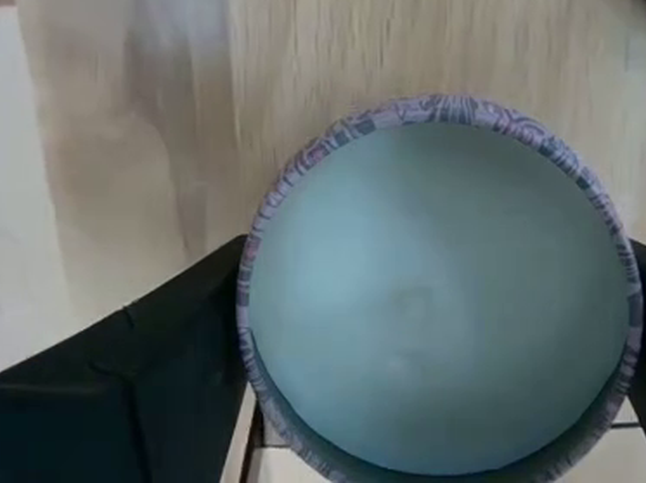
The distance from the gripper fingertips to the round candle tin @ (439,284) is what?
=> 0.6 inches.
